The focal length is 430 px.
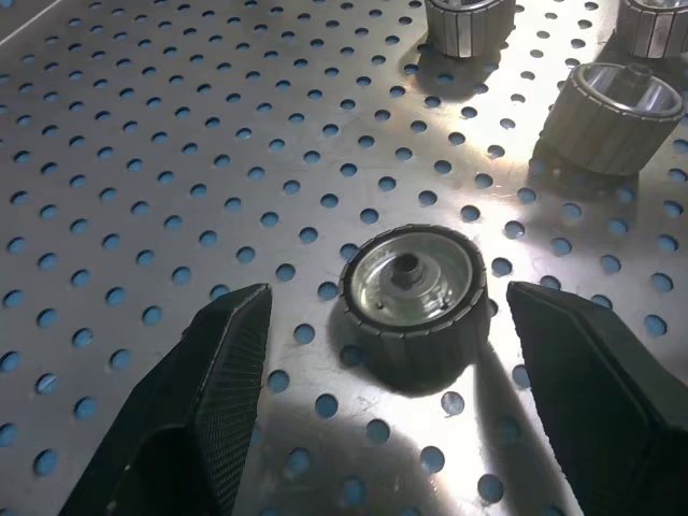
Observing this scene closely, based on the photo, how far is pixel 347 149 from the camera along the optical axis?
15.3cm

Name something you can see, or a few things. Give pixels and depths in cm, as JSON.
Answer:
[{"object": "upright roller", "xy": [414, 291], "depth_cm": 9.8}]

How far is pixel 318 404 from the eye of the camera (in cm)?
10.9

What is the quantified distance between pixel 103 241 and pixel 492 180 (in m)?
0.13

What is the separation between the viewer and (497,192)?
0.461ft

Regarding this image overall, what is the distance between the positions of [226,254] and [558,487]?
10.9 cm

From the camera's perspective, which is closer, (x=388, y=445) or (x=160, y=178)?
(x=388, y=445)

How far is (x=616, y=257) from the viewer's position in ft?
0.41

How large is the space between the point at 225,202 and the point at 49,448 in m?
0.09

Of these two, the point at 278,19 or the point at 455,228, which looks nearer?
the point at 455,228

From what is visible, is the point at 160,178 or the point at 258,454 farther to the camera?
the point at 160,178

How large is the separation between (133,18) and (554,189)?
21.0cm

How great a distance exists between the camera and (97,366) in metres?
0.12

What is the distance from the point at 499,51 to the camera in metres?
0.18

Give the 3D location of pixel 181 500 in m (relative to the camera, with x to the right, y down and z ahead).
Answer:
(-0.025, 0.036, 0.063)

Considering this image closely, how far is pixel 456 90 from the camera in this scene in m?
0.17

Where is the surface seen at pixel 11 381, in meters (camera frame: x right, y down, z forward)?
(-0.094, 0.034, 0.116)

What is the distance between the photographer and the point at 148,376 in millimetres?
68
